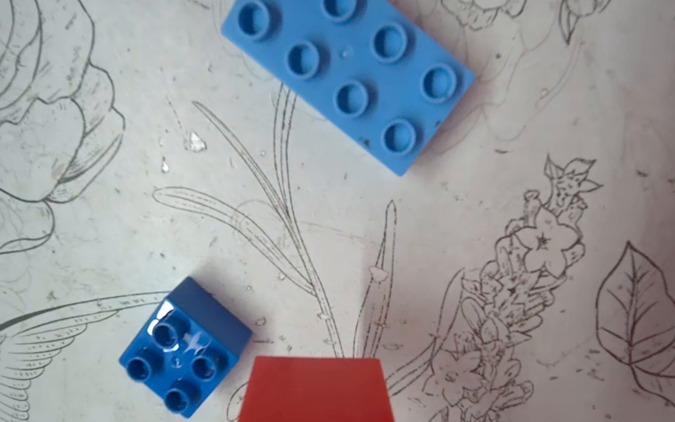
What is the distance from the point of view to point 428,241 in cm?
15.1

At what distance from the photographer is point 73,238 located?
0.159m

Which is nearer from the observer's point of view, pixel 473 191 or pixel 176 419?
pixel 473 191

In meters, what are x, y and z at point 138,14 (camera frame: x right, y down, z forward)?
(-0.064, -0.058, 0.142)

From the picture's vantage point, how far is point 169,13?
142mm

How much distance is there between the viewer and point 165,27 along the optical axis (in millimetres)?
143

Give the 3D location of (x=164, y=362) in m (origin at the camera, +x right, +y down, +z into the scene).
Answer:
(-0.059, 0.049, 0.144)

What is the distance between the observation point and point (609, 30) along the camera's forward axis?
136 millimetres

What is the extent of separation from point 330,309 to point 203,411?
0.068 metres

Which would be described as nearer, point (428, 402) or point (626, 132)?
point (626, 132)

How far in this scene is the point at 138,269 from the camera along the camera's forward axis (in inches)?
6.27

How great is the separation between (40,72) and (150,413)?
125 millimetres

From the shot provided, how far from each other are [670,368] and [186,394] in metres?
0.165

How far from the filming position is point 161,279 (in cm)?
15.9

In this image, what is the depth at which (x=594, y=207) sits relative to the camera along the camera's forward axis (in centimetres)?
14.5

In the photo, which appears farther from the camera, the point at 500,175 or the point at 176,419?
the point at 176,419

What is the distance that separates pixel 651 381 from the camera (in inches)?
6.12

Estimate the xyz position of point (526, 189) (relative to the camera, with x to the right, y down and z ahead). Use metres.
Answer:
(0.060, -0.006, 0.146)

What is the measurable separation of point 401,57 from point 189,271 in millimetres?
99

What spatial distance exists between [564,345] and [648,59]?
0.086m

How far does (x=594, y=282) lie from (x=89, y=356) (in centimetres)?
18.8
